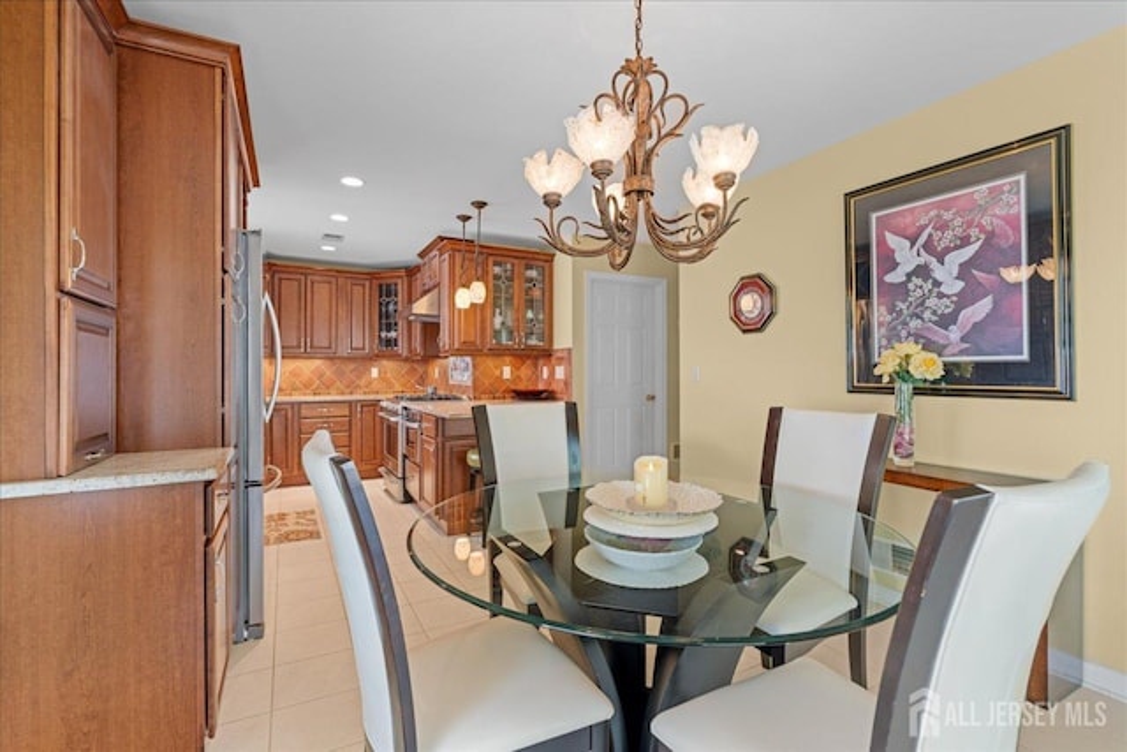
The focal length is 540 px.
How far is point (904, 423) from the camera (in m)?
2.406
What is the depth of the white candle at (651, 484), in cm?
144.3
